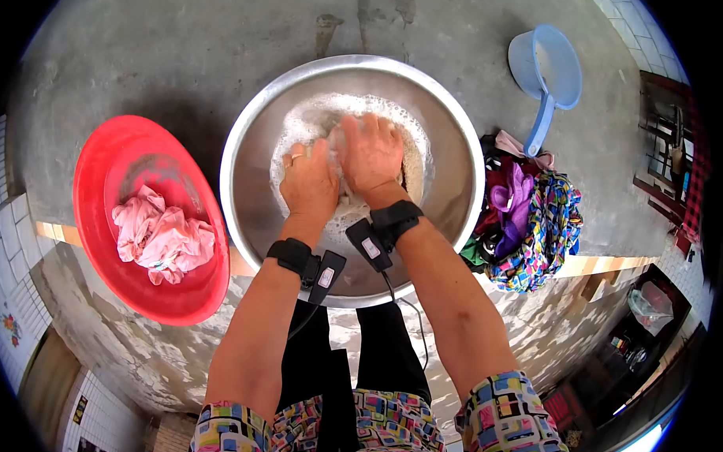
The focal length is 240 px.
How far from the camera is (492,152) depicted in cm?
35.9

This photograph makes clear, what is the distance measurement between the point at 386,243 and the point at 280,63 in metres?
0.30

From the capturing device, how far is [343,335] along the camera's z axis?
1.16 meters

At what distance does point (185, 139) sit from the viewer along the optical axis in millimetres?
305

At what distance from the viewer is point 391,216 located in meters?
0.27

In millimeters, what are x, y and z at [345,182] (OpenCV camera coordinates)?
(-22, -59, 330)

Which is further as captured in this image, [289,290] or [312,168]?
[312,168]

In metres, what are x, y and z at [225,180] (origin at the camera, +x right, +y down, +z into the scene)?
(-0.163, -0.056, 0.256)

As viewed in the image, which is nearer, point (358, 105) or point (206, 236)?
point (358, 105)

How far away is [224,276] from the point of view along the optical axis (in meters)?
0.30

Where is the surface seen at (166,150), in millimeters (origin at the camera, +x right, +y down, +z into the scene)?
(-240, -96, 218)

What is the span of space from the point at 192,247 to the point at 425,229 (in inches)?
14.49

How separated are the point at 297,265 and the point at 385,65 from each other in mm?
248

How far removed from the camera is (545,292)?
4.346ft

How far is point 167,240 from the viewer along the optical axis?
304 mm

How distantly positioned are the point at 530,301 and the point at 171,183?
6.274 feet

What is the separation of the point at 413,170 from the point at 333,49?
0.22m

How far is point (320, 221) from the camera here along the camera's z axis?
0.987 feet

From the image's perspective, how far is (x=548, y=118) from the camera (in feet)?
0.89

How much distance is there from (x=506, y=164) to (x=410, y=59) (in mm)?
232
